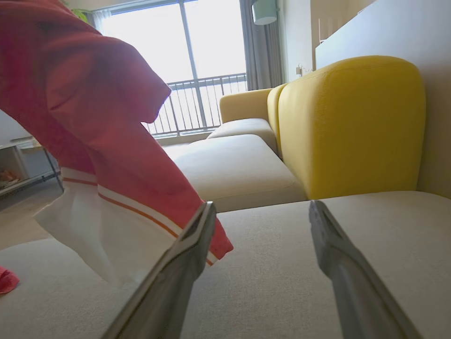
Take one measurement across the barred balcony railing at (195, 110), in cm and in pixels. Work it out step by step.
Actual size ≈ 72.6 cm
Edge pixels: (191, 80), (198, 130)
Size in pixels = sqrt((198 - 191)^2 + (130 - 80)^2) = 50 px
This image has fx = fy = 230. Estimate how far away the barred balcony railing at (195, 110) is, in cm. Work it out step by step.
Depth = focal length * actual size / size in pixels = 230 * 72.6 / 50 = 334.0 cm
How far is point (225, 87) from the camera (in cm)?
335.7
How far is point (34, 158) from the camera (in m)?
2.022
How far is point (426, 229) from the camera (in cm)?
37.8
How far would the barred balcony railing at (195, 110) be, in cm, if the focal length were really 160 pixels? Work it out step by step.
Depth = focal length * actual size / size in pixels = 160 * 72.6 / 50 = 232.3 cm
